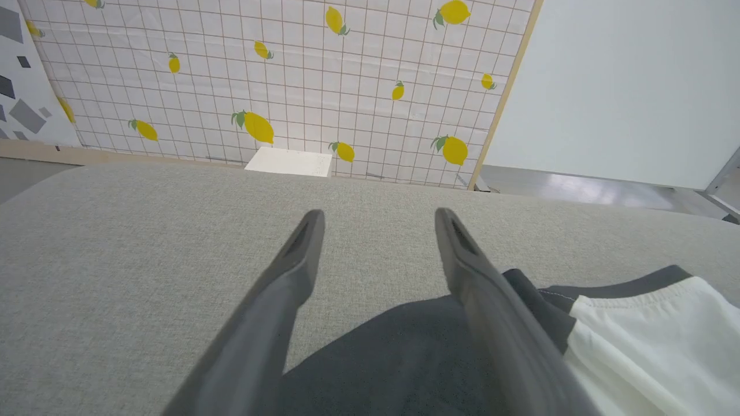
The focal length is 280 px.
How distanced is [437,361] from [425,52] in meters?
0.727

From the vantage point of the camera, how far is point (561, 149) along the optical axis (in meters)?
1.078

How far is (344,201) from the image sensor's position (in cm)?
33.1

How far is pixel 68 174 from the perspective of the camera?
1.103 feet

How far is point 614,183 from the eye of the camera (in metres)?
1.262

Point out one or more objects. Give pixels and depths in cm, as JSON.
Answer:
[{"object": "garment", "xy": [404, 346], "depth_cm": 18.9}]

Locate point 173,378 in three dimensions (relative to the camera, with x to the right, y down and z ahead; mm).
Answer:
(-113, 106, 162)

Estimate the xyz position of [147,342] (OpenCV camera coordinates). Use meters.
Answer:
(-0.139, 0.093, 0.177)

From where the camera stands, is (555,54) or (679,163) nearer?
(555,54)

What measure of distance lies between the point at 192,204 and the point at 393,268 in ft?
0.710

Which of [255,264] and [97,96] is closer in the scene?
[255,264]

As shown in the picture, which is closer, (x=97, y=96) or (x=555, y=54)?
(x=97, y=96)

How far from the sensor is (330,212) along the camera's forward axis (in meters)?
0.308

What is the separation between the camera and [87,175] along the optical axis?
335mm

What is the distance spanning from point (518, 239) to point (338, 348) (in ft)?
0.744

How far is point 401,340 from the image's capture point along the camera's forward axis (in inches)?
7.58

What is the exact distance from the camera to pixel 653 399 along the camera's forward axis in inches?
6.71

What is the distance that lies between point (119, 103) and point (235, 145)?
1.086 ft
